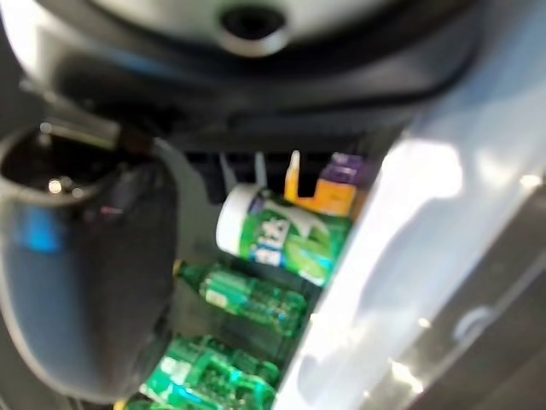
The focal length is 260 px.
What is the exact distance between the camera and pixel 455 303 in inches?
4.88

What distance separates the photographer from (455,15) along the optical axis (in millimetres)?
44

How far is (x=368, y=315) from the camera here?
9.6 cm

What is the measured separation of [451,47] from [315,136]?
3.3 cm

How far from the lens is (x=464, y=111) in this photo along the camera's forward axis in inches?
2.44

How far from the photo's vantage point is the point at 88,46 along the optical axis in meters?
0.045

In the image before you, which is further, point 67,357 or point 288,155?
point 288,155

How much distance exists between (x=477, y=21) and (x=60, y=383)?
127mm

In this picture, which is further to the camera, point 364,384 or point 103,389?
point 364,384

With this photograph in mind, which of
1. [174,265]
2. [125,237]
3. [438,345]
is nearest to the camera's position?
[125,237]

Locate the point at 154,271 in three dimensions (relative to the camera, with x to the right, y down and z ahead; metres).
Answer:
(-0.036, 0.017, 0.078)

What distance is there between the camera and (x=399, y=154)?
76 millimetres

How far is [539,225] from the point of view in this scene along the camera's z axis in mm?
106

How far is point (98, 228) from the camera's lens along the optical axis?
54mm

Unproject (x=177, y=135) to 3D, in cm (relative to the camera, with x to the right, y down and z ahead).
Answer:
(-2.4, -1.9, 6.4)

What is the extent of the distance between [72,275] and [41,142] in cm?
2.9

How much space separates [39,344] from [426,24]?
10.7 centimetres

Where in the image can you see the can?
(281, 240)

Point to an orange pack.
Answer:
[328, 195]
